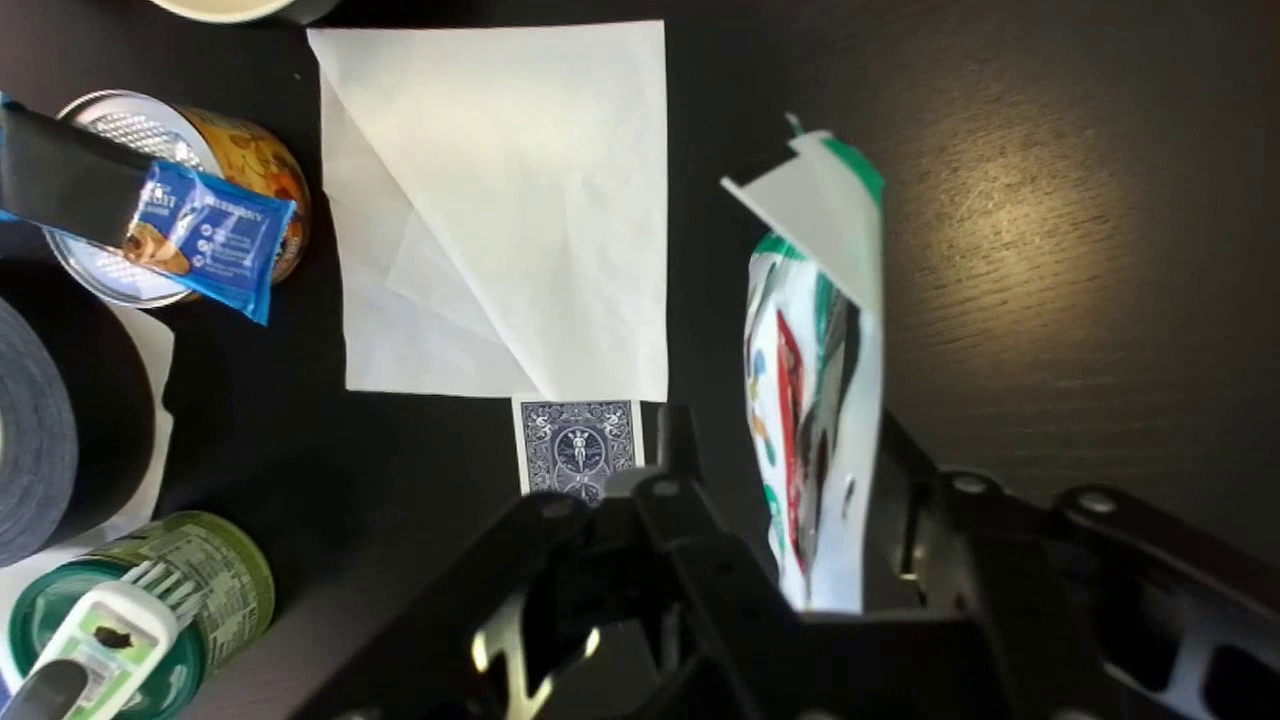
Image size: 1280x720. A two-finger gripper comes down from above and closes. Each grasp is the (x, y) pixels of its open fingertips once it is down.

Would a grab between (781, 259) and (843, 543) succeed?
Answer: No

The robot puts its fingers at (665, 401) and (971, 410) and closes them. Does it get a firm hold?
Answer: Yes

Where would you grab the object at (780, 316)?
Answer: [[712, 367], [919, 349]]

